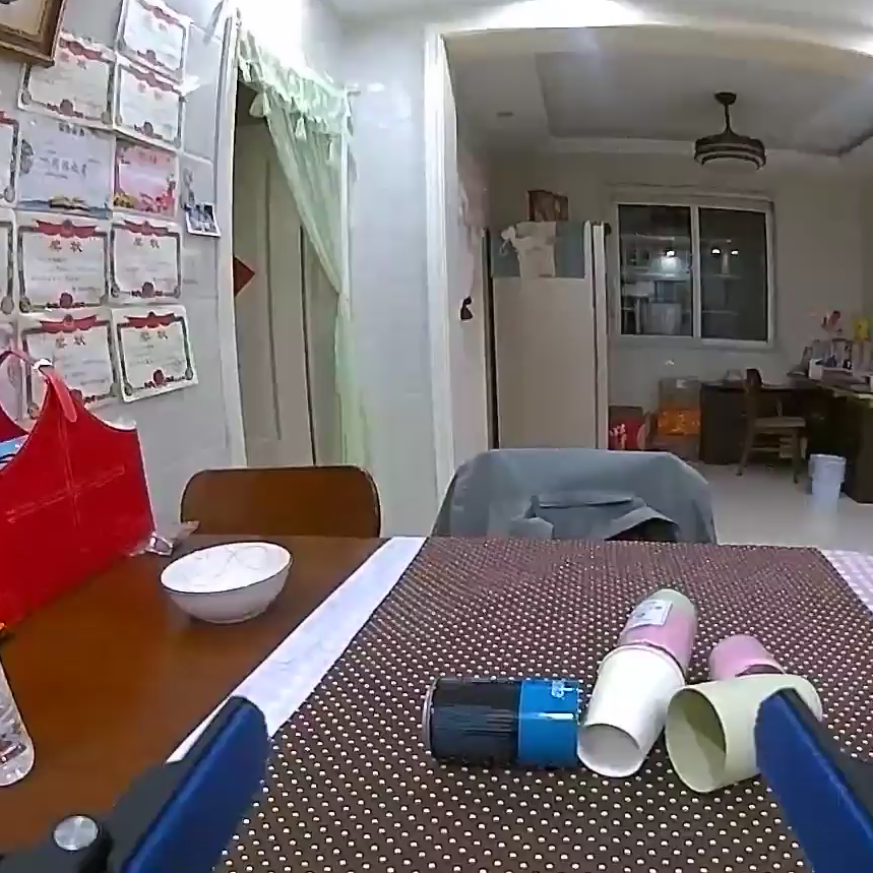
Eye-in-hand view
**To move the white cup at 635,683 off the picture by the shortest route, should it be slid right or left?**
right

**If the pink cup at 737,656 gets towed away from the middle of the image, which side goes last, right or left?**
left

